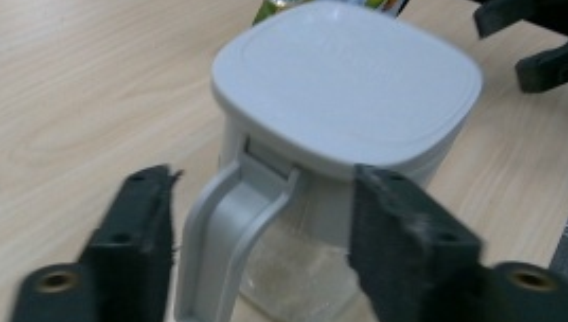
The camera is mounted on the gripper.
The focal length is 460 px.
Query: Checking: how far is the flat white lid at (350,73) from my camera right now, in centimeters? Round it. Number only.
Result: 16
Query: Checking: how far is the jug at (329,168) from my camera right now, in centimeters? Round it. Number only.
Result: 13
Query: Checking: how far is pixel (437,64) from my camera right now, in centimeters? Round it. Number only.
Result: 17
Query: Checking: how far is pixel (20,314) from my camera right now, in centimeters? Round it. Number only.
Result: 6
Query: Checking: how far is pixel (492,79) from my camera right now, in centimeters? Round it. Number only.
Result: 39
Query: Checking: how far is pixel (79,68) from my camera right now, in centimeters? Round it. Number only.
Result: 32
